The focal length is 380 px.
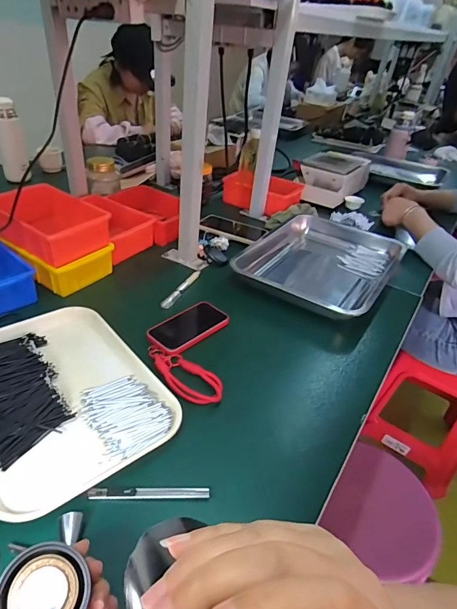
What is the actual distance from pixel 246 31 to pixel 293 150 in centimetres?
112.5

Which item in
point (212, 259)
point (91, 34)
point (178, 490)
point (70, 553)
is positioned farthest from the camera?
point (91, 34)

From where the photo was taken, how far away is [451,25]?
2.18 meters

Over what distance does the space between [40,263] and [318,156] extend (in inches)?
33.57

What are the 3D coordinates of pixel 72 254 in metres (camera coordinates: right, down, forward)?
(-0.264, -0.083, 0.629)

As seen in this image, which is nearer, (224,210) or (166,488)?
(166,488)

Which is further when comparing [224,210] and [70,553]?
[224,210]

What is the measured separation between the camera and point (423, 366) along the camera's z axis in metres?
1.14

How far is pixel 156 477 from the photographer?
15.66 inches

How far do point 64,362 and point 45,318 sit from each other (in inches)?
3.64

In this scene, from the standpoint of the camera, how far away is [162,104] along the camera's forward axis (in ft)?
3.34

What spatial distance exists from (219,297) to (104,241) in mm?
232

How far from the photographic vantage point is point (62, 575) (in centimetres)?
25.4

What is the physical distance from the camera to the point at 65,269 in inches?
24.70

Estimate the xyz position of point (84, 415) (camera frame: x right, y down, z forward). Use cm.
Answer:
(-17.6, 13.6, 44.2)

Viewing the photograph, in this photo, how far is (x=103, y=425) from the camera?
43.3 centimetres

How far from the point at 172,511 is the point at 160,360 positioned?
21.9 centimetres

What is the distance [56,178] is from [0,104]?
0.753ft

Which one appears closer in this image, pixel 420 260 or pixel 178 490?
pixel 178 490

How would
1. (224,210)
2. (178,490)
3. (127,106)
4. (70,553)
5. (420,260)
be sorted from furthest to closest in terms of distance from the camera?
(127,106)
(224,210)
(420,260)
(178,490)
(70,553)

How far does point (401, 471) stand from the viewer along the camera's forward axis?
753mm

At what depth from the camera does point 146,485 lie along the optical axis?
389 mm

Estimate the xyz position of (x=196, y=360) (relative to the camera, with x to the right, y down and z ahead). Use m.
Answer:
(-0.053, 0.091, 0.605)
